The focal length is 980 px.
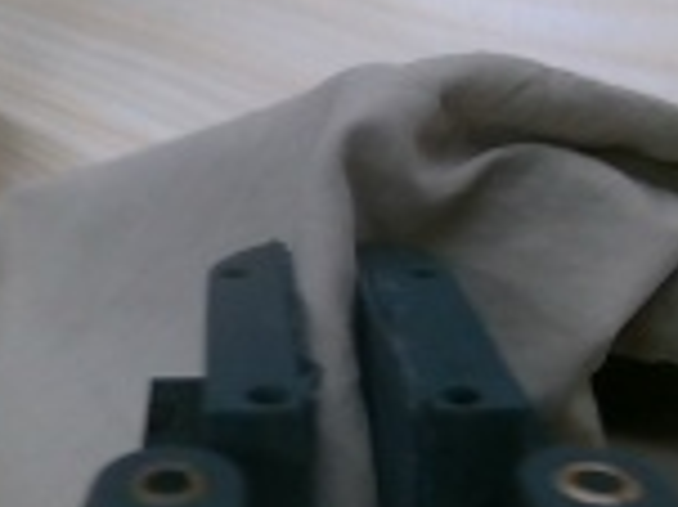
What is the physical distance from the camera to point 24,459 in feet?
0.508

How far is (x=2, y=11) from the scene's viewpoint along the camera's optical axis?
30.3cm

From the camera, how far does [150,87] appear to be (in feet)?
0.865

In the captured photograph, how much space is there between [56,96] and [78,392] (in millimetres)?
138

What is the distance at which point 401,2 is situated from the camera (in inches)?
10.30

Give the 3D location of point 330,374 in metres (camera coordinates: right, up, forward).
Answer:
(-0.001, -0.011, 0.093)

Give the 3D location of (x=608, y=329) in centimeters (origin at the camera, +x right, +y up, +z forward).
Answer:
(3.0, -0.9, 11.4)

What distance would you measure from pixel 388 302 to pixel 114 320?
77 mm

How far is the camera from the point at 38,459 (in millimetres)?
153

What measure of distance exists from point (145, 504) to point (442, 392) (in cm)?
2.5

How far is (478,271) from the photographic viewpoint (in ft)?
0.393

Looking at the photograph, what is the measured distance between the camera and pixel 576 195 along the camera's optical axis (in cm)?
12.1

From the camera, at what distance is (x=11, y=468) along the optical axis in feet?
0.509

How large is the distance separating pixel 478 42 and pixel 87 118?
4.12 inches

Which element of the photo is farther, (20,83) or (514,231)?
(20,83)

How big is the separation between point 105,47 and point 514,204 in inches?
7.44

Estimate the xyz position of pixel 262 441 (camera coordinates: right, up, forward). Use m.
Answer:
(-0.006, -0.015, 0.077)

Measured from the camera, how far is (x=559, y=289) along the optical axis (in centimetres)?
11.7
